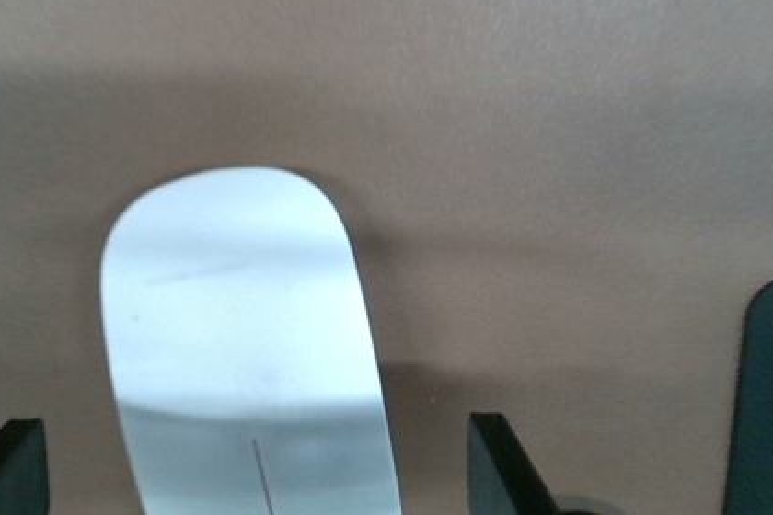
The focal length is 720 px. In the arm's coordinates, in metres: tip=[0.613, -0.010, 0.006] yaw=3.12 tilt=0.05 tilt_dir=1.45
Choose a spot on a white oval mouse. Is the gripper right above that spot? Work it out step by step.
White oval mouse: pixel (249, 376)
Spot straight below the gripper: (261, 430)
Gap right in the image ≈ -0.002 m
Gap up in the image ≈ 0.014 m
Image right, in the arm's axes = (cos(yaw), sin(yaw)) = (cos(3.12), sin(3.12)) = (-1.000, 0.022)
Image up, in the arm's axes = (-sin(yaw), cos(yaw)) = (-0.022, -1.000)
Move = gap right × image right + gap up × image up = -0.002 × (-1.000, 0.022) + 0.014 × (-0.022, -1.000) = (0.002, -0.014) m
Goal = tip + move = (0.613, -0.010) + (0.002, -0.014) = (0.615, -0.024) m
Distance to move = √(0.002² + (-0.014)²) = 0.014 m
Lined up (within 0.02 m)? 0.014 < 0.02, so yes
